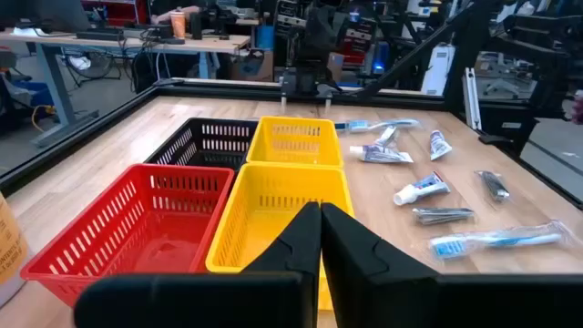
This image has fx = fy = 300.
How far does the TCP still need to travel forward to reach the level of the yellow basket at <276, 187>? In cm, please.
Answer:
21.5
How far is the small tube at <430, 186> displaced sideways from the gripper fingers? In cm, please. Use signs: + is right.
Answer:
16.8
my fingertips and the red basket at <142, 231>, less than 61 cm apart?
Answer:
Yes
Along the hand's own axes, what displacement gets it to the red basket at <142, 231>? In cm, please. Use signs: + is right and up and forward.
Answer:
(-16.9, -11.3, 16.8)
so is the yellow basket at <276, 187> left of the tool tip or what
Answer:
Yes
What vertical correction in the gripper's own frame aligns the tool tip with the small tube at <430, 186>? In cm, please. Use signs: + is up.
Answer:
-10.0
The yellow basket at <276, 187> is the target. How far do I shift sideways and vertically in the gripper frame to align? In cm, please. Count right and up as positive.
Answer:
(-3.1, -8.3)
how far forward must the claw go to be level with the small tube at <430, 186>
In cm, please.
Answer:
25.8
